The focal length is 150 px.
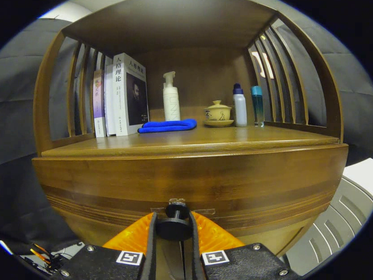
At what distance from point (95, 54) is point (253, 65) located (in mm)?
550

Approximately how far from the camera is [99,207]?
0.165 meters

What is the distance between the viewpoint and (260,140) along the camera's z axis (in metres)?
0.163

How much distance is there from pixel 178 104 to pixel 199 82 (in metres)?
0.154

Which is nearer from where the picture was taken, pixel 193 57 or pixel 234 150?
pixel 234 150

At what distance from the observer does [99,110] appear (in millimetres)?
358

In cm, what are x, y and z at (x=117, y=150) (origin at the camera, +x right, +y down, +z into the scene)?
(-8.5, 1.4, 16.7)

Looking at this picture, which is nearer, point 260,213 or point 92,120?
point 260,213

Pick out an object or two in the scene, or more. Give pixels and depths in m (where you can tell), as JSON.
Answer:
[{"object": "countertop", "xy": [195, 141]}, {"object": "wooden drawer", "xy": [190, 183], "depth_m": 0.152}, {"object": "black drawer knob", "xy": [174, 226], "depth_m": 0.111}]

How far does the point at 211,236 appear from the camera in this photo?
8.5cm

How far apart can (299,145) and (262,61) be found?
390 millimetres

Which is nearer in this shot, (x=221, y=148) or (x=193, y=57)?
(x=221, y=148)

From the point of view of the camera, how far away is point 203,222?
113mm

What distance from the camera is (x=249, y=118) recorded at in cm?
49.8

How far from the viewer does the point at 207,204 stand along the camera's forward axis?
5.99 inches

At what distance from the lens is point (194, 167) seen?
0.492 feet

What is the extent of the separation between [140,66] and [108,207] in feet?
1.561

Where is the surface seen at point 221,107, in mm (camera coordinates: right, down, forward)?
(93, -100, 377)
